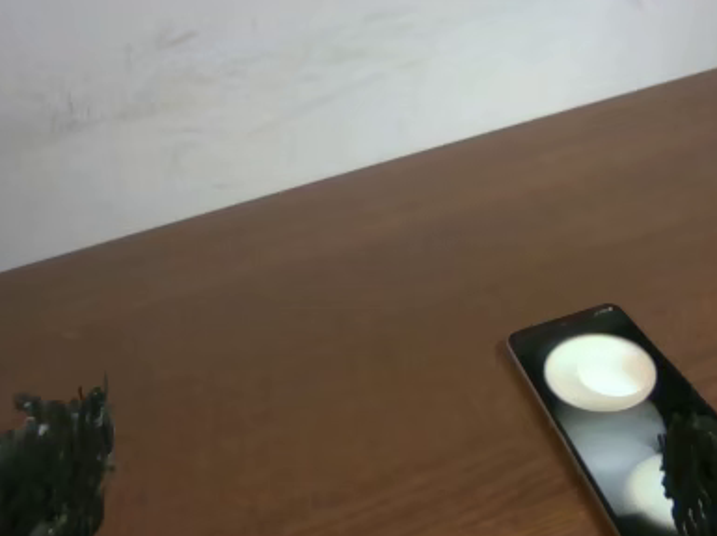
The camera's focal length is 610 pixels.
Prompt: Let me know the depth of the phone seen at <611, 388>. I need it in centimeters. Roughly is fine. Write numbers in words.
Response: Thirty-one centimetres

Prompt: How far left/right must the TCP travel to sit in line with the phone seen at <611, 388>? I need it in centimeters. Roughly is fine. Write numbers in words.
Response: Right: eleven centimetres

